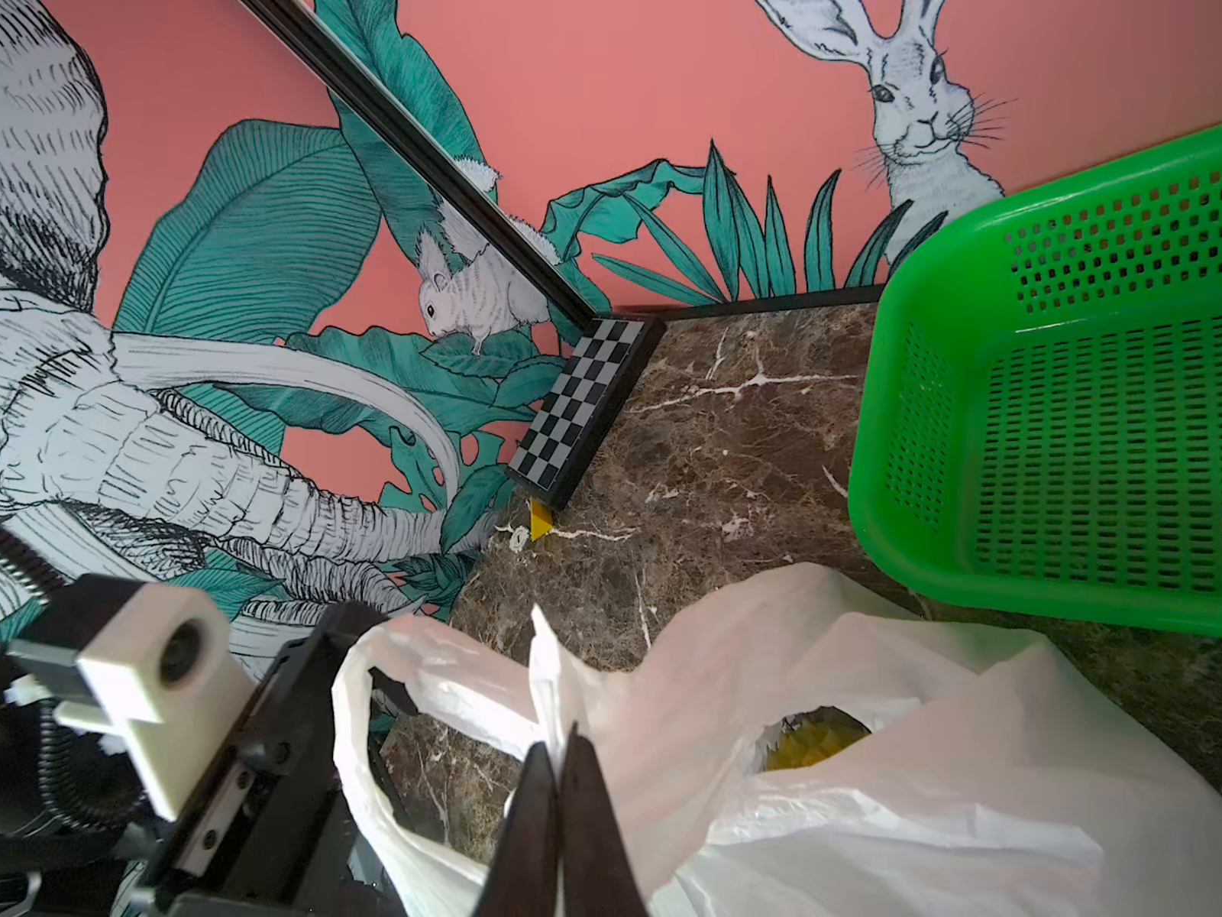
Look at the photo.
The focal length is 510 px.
Which one is more distant from the lens: the green basket or the black-and-white checkered board?
The more distant is the black-and-white checkered board.
Actual length of the black-and-white checkered board, please. In centimeters, please. Roughly is fine.
Best guess, 26cm.
